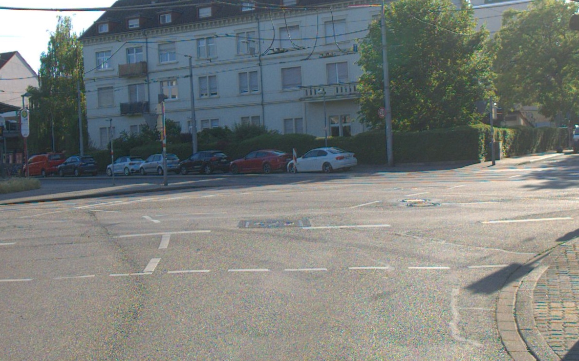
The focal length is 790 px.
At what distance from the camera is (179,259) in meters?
10.1

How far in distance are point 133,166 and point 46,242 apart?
4723 cm

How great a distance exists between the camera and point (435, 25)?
50.7 metres

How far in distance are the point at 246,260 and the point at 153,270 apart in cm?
120

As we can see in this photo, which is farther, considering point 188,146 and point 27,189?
point 188,146

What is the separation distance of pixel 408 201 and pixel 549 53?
64.2 meters

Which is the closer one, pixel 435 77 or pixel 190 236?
pixel 190 236

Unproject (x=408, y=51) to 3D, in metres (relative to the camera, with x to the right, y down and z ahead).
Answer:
(7.13, -7.38, 47.41)

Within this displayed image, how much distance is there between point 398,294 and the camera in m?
7.97

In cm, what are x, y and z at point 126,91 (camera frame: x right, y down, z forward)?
(-1632, -847, 7835)

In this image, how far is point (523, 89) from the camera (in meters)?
78.8

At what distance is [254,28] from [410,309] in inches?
2596

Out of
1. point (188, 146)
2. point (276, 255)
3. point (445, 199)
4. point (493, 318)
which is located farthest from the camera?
point (188, 146)

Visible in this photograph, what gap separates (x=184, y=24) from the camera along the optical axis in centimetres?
7419

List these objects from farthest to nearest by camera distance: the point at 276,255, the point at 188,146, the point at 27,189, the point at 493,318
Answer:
the point at 188,146, the point at 27,189, the point at 276,255, the point at 493,318

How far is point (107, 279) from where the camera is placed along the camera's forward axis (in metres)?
8.98

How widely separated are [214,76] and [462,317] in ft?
224

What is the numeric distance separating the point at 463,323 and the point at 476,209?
8.91m

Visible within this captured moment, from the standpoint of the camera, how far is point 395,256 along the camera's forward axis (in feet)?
33.2

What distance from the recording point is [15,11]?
30.6 metres

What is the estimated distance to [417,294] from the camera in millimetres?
7886

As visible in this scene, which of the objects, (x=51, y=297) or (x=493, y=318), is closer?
(x=493, y=318)

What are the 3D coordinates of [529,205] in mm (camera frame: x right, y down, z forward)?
(4785, 463, 15979)
